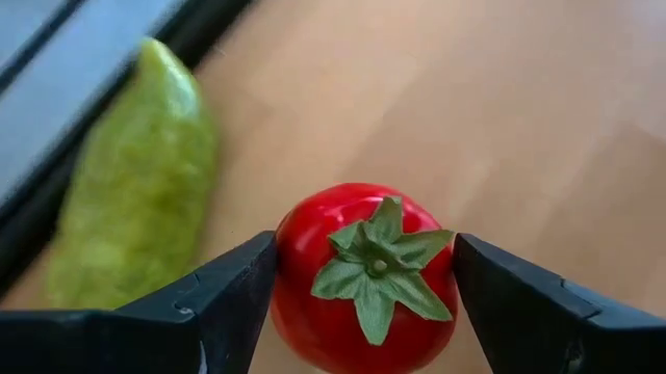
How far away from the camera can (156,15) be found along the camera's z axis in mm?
185

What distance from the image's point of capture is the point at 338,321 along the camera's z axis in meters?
0.092

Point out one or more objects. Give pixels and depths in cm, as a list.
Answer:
- cucumber [125, 187]: 13.8 cm
- tomato [360, 275]: 9.2 cm

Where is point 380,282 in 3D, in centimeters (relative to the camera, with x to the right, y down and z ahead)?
(1.2, 2.5, 9.1)

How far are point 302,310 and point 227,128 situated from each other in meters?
0.117

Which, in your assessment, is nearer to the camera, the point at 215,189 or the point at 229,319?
the point at 229,319

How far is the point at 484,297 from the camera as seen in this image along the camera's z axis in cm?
8.6

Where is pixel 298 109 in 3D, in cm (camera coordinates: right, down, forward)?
(-2.0, -4.2, 17.6)

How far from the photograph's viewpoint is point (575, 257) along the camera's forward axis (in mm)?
150

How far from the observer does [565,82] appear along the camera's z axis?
0.165 metres

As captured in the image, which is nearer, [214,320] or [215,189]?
[214,320]

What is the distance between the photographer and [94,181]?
14.0cm

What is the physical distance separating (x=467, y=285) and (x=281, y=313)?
0.181ft

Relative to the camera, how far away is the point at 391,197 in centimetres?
9.6

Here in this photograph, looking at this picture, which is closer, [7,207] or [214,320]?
[214,320]

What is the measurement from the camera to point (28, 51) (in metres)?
0.195

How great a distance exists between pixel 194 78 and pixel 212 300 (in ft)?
0.517

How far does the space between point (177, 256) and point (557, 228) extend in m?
0.171
